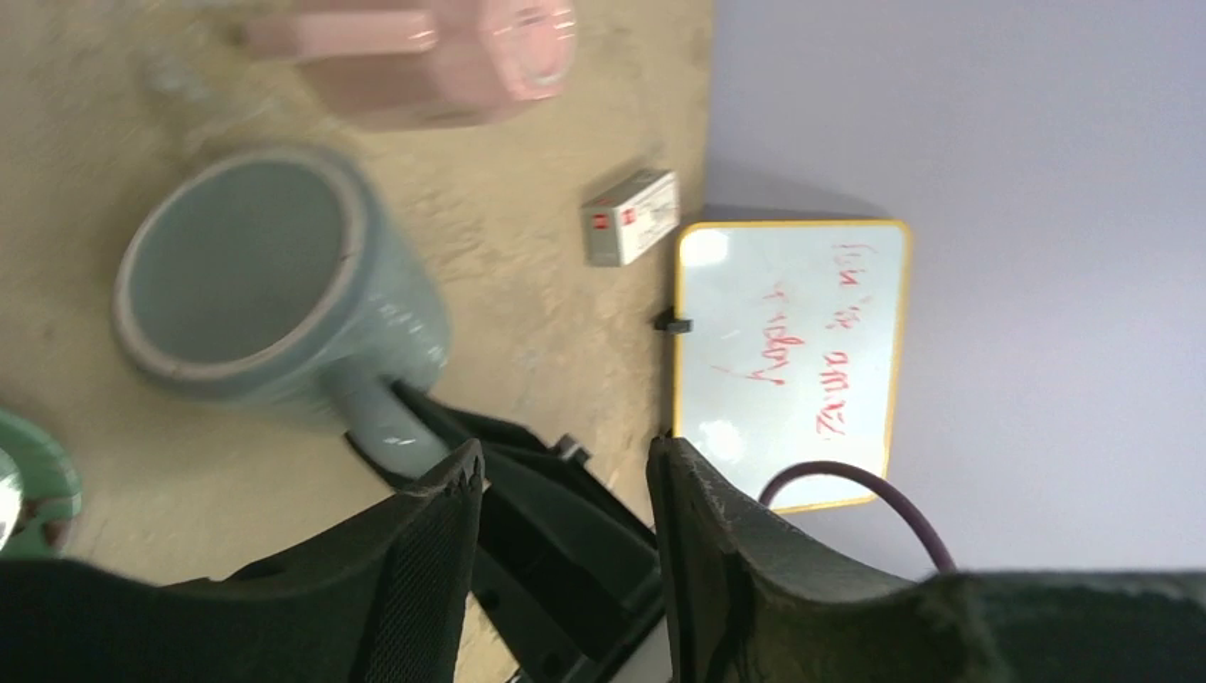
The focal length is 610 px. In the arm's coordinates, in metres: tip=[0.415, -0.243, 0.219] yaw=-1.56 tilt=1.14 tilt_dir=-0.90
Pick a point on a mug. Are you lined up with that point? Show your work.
Mug: at (256, 285)
Spot straight below the gripper: (303, 381)
Gap right in the image ≈ 0.003 m
Gap up in the image ≈ 0.029 m
Image right, in the arm's axes = (cos(yaw), sin(yaw)) = (cos(-1.56), sin(-1.56)) = (0.011, -1.000)
Image up, in the arm's axes = (-sin(yaw), cos(yaw)) = (1.000, 0.011)
Move = gap right * image right + gap up * image up = 0.003 * (0.011, -1.000) + 0.029 * (1.000, 0.011) = (0.029, -0.003) m
New position = tip + move = (0.415, -0.243) + (0.029, -0.003) = (0.444, -0.246) m
Length of the move = sqrt(0.029^2 + (-0.003)^2) = 0.029 m
Lined up (within 0.02 m)? 0.029 >= 0.02, so no
